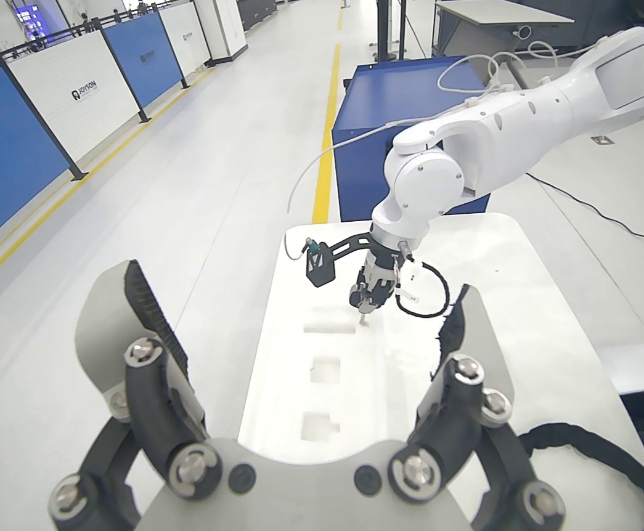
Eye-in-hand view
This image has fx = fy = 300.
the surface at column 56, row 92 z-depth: 101.0 inches.
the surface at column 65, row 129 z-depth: 105.9 inches.
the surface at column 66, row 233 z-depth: 82.7 inches.
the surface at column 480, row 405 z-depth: 3.0 inches.
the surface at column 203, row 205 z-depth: 82.9 inches.
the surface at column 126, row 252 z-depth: 72.6 inches.
